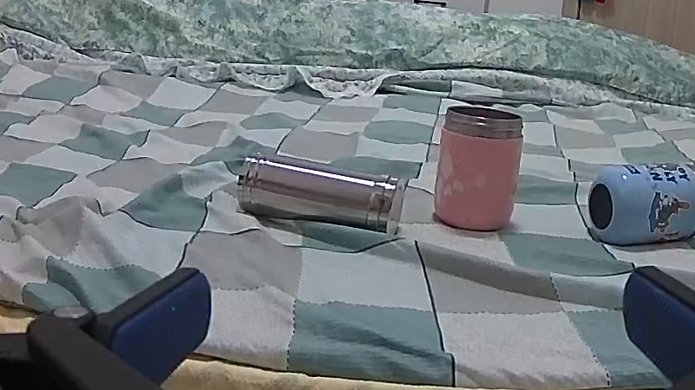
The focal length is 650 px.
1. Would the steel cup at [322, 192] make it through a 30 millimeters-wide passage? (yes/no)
no
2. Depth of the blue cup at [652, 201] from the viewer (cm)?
59.5 centimeters
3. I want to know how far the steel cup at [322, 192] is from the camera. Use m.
0.582 meters
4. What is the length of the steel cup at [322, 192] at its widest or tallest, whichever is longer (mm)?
155 millimeters
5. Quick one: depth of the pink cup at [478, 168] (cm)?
61.9 centimeters
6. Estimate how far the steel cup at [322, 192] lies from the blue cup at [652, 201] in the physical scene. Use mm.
311 millimeters
